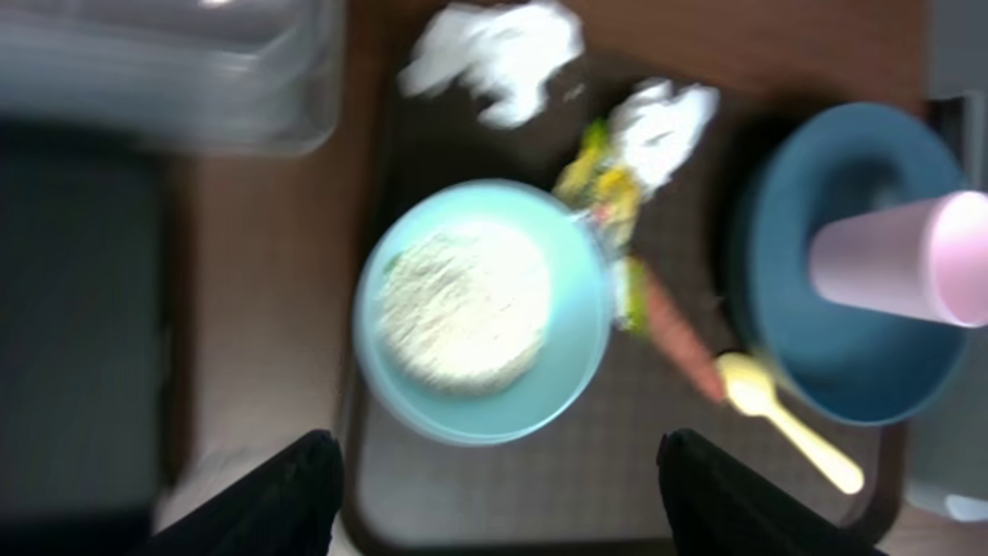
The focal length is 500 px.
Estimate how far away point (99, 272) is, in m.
0.223
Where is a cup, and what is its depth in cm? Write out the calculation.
Position in the image: (897, 257)
Opposite edges: (898, 207), (898, 314)
Apparent size = 314 − 207 = 107 px
True size ≈ 6.3 cm
Distance from the camera = focal length × true size ÷ apparent size = 500 × 6.3 ÷ 107 = 29.4 cm
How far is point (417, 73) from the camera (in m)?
0.258
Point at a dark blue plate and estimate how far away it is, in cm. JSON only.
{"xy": [866, 362], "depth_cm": 35.0}
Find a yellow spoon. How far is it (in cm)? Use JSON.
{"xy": [752, 399], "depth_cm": 32.2}
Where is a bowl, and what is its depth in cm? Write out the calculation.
Position in the image: (460, 419)
Opposite edges: (391, 410), (572, 218)
Apparent size = √((572 − 391)² + (410 − 218)²) = 264 px
True size ≈ 12.2 cm
Distance from the camera = focal length × true size ÷ apparent size = 500 × 12.2 ÷ 264 = 23.1 cm
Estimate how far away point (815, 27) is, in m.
0.364
